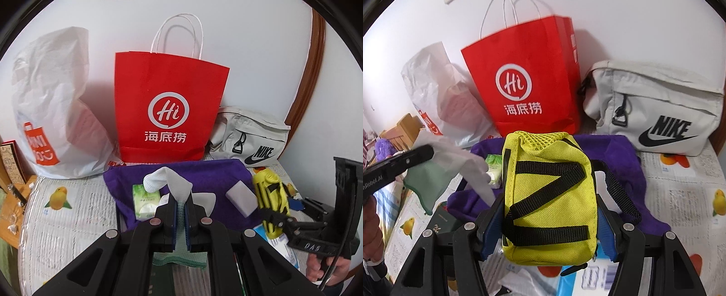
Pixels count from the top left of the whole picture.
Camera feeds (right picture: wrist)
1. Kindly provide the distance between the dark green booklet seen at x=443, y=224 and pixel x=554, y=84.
319 millimetres.
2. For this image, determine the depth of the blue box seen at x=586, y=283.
109 millimetres.
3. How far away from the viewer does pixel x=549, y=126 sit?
343 millimetres.
